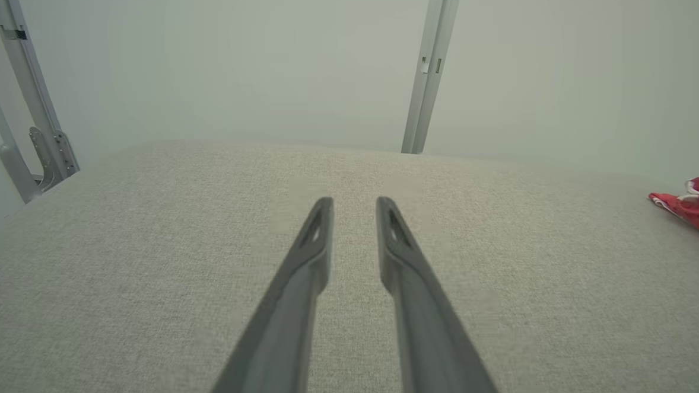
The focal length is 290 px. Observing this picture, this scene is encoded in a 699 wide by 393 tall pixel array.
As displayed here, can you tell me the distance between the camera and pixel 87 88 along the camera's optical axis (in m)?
0.734

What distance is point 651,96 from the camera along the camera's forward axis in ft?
2.521

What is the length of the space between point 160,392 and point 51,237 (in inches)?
8.31

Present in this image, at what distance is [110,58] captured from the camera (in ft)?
2.292

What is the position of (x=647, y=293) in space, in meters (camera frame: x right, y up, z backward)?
(0.288, -0.094, -0.269)

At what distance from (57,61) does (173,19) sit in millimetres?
350

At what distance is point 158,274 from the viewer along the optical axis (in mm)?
239

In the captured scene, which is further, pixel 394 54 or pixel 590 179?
pixel 394 54

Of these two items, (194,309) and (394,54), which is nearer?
(194,309)

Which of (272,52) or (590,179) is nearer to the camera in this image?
(590,179)

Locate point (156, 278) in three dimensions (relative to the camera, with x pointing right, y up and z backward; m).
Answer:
(-0.159, -0.068, -0.235)

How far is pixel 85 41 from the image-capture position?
67.4 centimetres

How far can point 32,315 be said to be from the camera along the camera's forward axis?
0.653 feet

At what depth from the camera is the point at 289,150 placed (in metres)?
0.479

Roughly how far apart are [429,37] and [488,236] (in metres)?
0.574

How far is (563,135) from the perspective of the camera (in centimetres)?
83.1

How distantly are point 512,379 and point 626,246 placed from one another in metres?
0.252
